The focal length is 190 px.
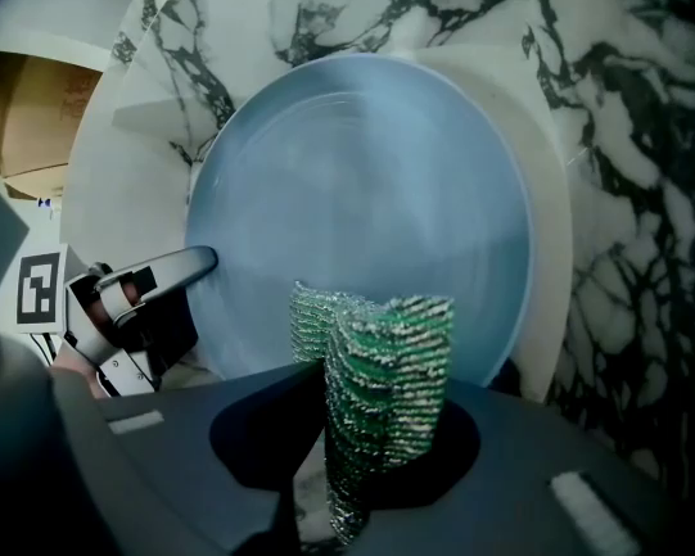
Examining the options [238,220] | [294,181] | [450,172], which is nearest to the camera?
[450,172]

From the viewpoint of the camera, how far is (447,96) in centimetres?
5.9

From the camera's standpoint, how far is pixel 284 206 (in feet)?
0.43

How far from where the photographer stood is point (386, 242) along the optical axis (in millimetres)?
104

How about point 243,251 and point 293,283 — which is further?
point 243,251

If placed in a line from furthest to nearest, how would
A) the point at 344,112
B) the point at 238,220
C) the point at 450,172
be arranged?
1. the point at 238,220
2. the point at 344,112
3. the point at 450,172

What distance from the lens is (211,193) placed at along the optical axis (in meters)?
0.15

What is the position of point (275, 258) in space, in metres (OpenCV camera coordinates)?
(-0.054, -0.014, 0.140)

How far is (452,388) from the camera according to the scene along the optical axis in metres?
0.07

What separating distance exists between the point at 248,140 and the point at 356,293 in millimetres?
155

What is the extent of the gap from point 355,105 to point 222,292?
0.19 metres

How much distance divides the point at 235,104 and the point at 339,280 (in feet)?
0.70

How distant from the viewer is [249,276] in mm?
153

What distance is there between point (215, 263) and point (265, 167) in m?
0.10

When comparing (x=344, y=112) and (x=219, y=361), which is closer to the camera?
(x=344, y=112)

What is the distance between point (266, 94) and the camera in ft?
0.34

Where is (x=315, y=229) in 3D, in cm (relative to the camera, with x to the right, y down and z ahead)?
(-2.1, -3.2, 12.3)

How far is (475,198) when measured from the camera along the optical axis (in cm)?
7.5

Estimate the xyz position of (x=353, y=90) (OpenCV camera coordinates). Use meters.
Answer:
(0.004, -0.113, 0.088)

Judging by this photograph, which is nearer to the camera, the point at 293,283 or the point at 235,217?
the point at 293,283

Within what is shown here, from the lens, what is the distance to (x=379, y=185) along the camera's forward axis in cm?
10.1

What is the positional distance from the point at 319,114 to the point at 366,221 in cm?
8.6

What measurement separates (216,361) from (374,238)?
7.03 inches
